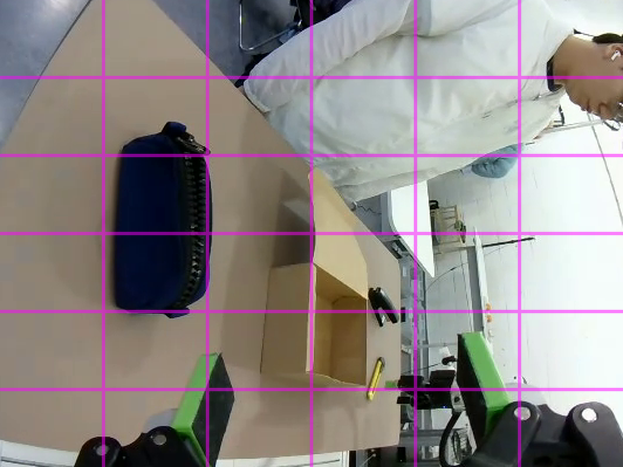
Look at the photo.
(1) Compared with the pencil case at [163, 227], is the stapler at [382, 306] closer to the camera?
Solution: no
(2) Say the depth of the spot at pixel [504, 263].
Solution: approximately 424.4 cm
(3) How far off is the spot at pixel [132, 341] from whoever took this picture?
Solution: approximately 45.4 cm
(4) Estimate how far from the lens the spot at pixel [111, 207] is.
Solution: approximately 45.7 cm
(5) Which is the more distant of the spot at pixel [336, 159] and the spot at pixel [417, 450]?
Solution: the spot at pixel [417, 450]
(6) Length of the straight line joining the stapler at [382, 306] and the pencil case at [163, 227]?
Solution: approximately 78.7 cm
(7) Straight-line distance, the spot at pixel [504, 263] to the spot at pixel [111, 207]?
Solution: approximately 445.2 cm
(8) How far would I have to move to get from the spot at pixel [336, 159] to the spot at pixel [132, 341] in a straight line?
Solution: approximately 60.6 cm
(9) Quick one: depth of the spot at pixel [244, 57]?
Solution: approximately 221.2 cm
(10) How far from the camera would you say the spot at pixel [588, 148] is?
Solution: approximately 404.6 cm
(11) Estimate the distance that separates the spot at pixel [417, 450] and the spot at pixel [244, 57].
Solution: approximately 282.6 cm
